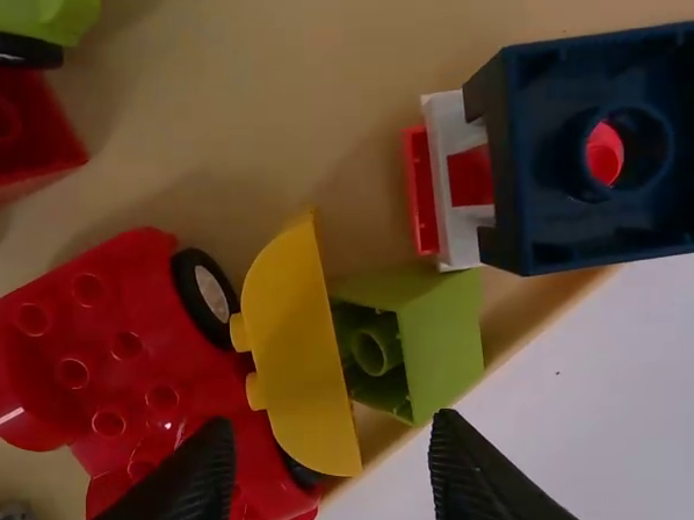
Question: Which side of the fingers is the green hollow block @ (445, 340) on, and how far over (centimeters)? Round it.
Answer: It's 3cm right.

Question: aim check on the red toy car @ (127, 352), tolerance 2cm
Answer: No

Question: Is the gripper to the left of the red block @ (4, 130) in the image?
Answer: No

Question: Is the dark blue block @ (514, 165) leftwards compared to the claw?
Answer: No

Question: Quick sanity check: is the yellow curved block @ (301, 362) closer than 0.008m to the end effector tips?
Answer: No

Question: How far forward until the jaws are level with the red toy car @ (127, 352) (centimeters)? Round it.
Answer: 2cm more.

